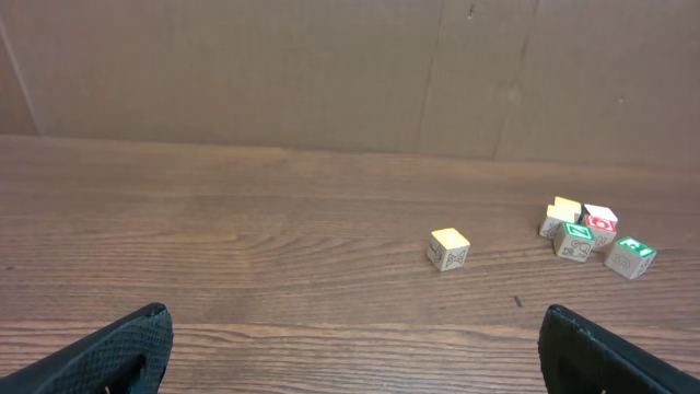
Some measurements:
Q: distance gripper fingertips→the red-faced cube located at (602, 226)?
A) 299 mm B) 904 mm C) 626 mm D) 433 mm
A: D
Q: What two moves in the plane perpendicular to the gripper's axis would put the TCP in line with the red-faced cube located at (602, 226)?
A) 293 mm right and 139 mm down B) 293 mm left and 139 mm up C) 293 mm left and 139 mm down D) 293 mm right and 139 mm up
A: A
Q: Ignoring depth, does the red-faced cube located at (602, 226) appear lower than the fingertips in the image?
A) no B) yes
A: A
